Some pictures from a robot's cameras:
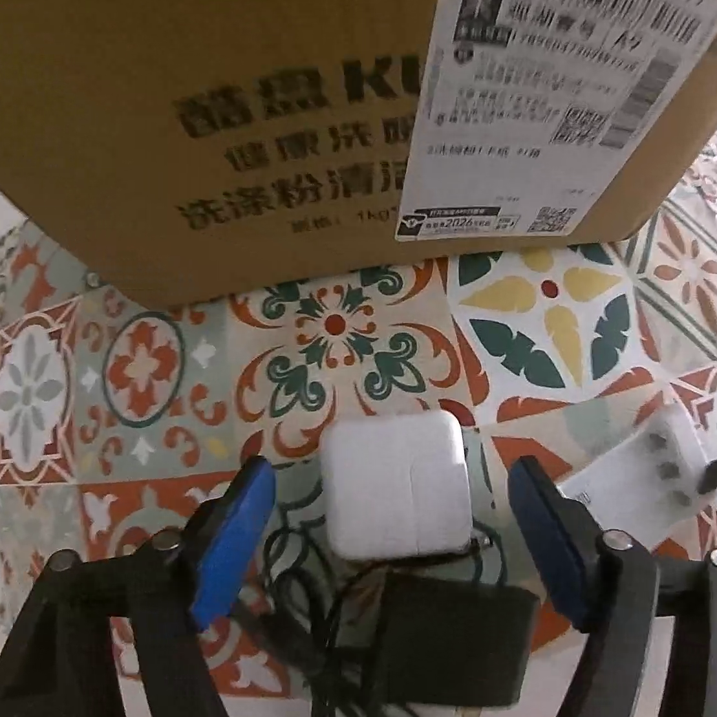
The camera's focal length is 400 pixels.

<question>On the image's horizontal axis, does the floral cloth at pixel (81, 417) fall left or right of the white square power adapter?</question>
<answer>left</answer>
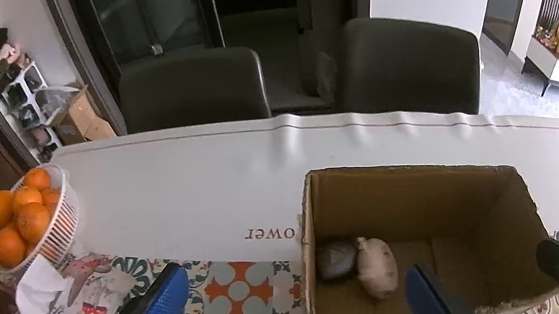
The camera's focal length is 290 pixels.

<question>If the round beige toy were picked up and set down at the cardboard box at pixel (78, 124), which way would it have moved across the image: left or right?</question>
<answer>left</answer>
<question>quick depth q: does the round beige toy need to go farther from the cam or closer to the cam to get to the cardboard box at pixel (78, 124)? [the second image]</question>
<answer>farther</answer>
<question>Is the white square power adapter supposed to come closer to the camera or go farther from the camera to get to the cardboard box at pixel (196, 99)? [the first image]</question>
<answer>closer</answer>
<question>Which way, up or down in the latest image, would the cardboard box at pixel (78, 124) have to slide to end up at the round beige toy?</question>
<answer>down</answer>
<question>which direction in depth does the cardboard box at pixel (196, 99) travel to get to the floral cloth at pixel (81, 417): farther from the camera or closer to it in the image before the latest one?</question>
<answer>farther</answer>
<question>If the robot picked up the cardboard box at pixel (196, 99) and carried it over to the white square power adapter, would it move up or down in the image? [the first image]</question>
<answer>down</answer>
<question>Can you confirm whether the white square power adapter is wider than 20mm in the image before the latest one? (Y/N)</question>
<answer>Y</answer>
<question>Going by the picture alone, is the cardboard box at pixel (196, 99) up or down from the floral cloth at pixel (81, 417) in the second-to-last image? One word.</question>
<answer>up</answer>
